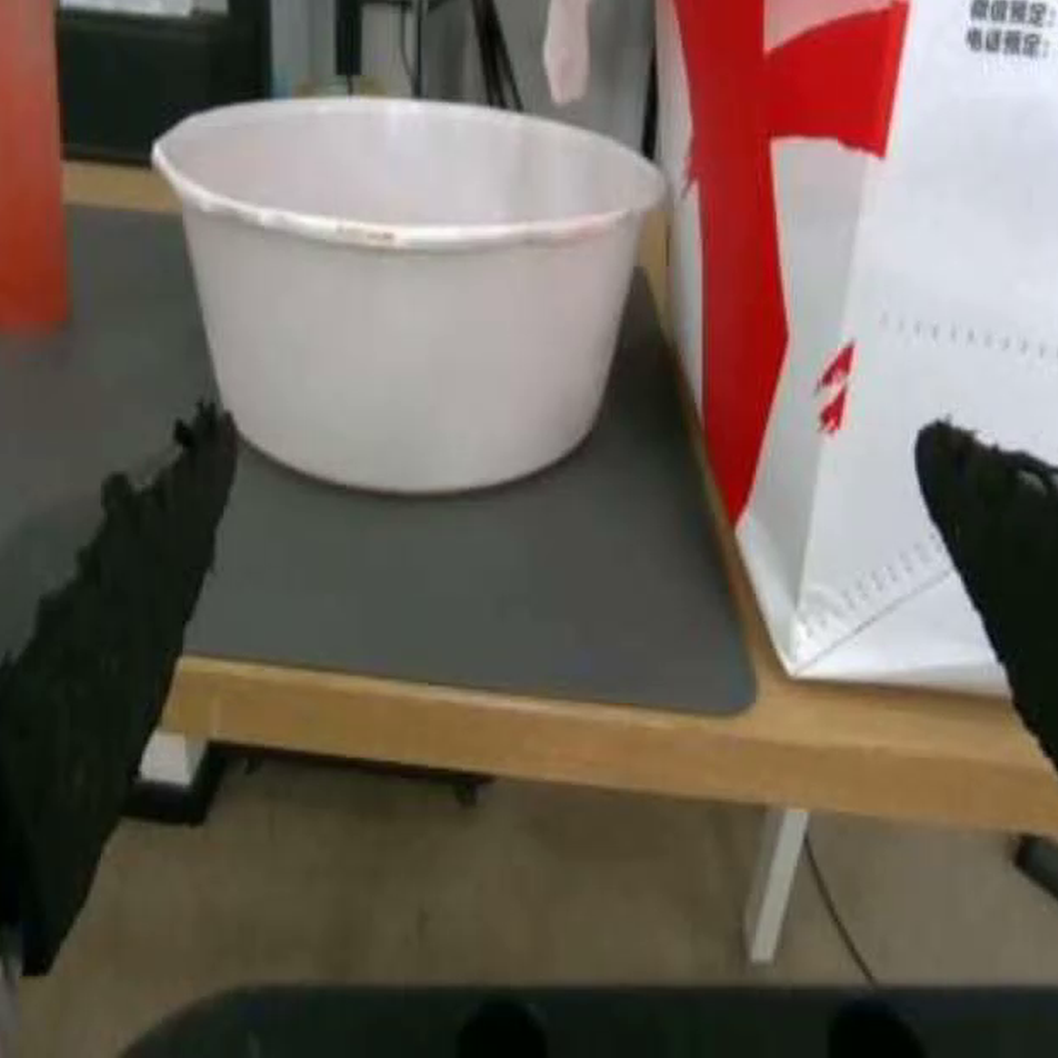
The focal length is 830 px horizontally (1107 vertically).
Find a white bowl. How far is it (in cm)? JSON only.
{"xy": [410, 267], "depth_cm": 30.1}
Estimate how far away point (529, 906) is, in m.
1.16
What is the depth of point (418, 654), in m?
0.29
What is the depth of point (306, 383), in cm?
33.2
